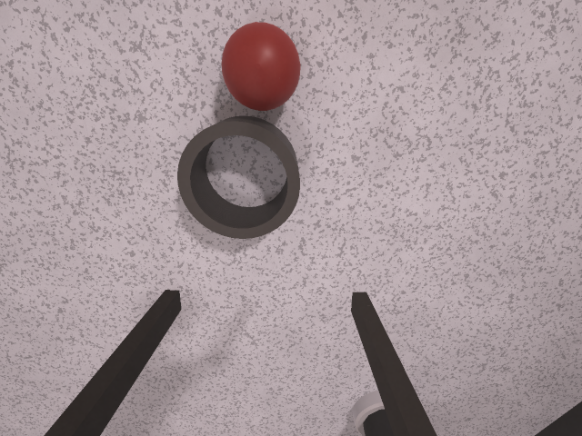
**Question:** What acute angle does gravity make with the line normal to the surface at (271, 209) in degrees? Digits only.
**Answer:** 90

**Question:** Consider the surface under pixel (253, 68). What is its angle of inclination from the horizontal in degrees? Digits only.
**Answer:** 8

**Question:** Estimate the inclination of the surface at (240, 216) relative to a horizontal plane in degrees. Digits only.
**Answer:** 90

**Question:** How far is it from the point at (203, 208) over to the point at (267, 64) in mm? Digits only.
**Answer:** 119

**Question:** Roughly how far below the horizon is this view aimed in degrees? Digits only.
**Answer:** 66

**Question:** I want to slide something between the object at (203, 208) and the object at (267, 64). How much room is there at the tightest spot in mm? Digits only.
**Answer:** 8

